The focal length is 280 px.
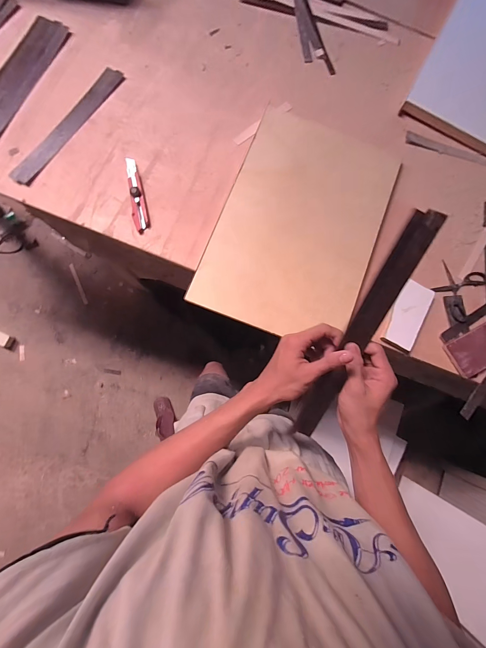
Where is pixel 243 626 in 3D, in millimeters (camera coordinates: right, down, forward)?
(0, 164, 154)

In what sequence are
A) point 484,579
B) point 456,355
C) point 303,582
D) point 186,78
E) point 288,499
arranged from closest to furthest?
1. point 303,582
2. point 288,499
3. point 456,355
4. point 186,78
5. point 484,579

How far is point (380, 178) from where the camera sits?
640 millimetres

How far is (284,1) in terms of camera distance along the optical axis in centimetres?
70.0

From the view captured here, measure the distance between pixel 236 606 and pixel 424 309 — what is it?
2.038 feet

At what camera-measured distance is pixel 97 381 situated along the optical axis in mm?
1328

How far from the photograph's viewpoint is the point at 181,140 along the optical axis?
63.9 cm

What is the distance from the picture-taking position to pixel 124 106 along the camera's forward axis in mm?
642

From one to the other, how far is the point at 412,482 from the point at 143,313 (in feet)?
4.866

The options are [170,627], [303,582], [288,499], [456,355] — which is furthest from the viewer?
[456,355]

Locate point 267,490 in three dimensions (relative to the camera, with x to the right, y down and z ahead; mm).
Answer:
(27, 183, 310)

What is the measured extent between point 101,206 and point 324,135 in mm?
533

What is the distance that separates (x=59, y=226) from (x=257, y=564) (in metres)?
0.883

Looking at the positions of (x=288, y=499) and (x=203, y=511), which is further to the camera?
(x=288, y=499)

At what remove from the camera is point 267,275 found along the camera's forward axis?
60.1 centimetres

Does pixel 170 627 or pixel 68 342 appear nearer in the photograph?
pixel 170 627

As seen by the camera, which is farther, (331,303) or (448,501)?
(448,501)

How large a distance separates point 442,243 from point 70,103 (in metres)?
0.894

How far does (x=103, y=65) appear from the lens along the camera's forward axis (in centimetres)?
64.8

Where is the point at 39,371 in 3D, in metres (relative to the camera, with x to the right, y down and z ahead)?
(-0.958, 0.224, 1.326)

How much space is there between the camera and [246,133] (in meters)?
0.642

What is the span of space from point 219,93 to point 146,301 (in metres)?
0.938

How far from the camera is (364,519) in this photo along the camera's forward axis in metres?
0.311
